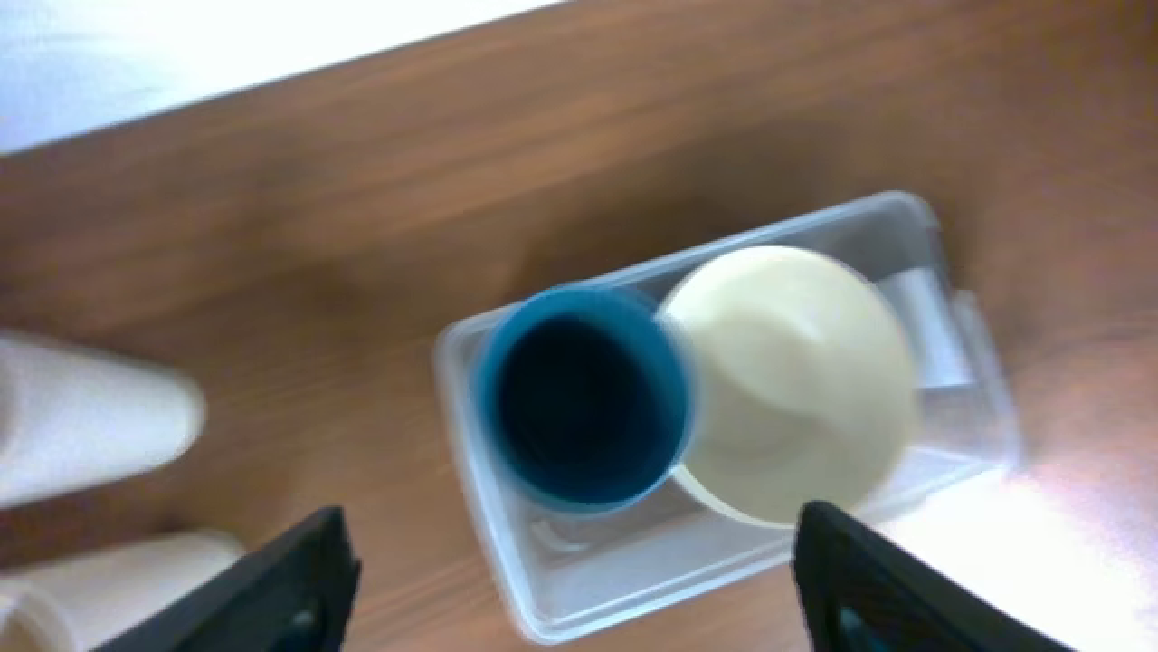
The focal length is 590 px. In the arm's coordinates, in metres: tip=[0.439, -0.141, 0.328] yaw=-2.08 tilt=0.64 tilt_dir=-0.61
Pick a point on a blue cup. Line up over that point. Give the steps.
Blue cup: pixel (597, 462)
Spot straight below the gripper: (549, 471)
Gap right in the image ≈ 0.024 m
Gap up in the image ≈ 0.003 m
Image right, in the arm's axes = (cos(yaw), sin(yaw)) = (cos(-2.08), sin(-2.08)) = (-0.487, -0.873)
Image up, in the arm's axes = (-sin(yaw), cos(yaw)) = (0.873, -0.487)
Move = gap right × image right + gap up × image up = 0.024 × (-0.487, -0.873) + 0.003 × (0.873, -0.487) = (-0.009, -0.022) m
New position = tip + move = (0.439, -0.141) + (-0.009, -0.022) = (0.430, -0.163) m
Distance to move = √((-0.009)² + (-0.022)²) = 0.024 m
Already lined up (within 0.02 m)? 0.024 ≥ 0.02, so no
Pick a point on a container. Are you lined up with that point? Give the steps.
Container: pixel (588, 571)
Spot straight below the gripper: (549, 471)
Gap right in the image ≈ 0.033 m
Gap up in the image ≈ -0.080 m
Image right, in the arm's axes = (cos(yaw), sin(yaw)) = (cos(-2.08), sin(-2.08)) = (-0.487, -0.873)
Image up, in the arm's axes = (-sin(yaw), cos(yaw)) = (0.873, -0.487)
Move = gap right × image right + gap up × image up = 0.033 × (-0.487, -0.873) + (-0.080) × (0.873, -0.487) = (-0.086, 0.010) m
New position = tip + move = (0.439, -0.141) + (-0.086, 0.010) = (0.353, -0.131) m
Distance to move = √((-0.086)² + 0.010²) = 0.087 m
Lined up (within 0.02 m)? 0.087 ≥ 0.02, so no
